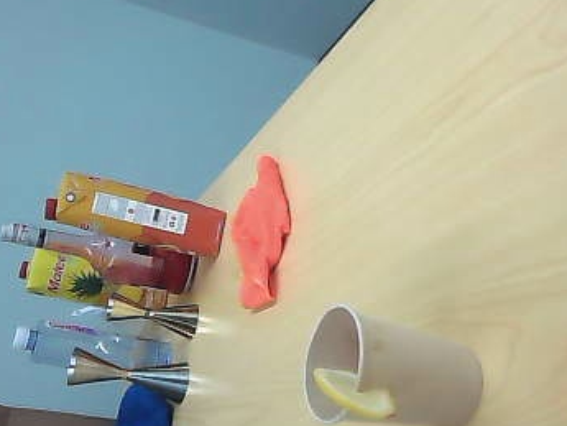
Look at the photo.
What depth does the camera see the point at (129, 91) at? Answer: About 252.5 centimeters.
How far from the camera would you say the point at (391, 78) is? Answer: About 68.7 centimeters.
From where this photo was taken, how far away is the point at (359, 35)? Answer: About 77.6 centimeters.
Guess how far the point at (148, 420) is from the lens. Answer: About 110.6 centimeters.
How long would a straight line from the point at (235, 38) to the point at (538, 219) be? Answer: About 238.6 centimeters.
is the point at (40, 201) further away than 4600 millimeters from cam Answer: No.
